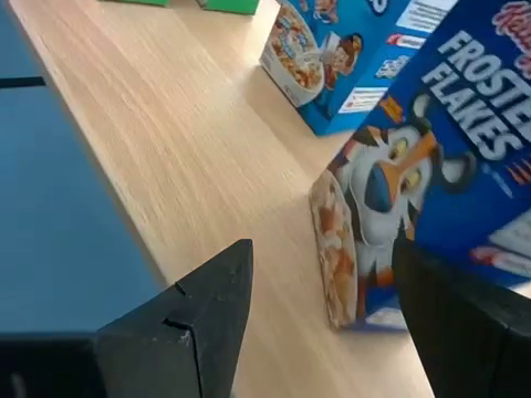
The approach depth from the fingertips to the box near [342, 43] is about 104 mm.
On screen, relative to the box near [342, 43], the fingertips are lower.
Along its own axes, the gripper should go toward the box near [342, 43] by 12 mm to the right and 65 mm up.
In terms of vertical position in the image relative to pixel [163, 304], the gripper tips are further up.
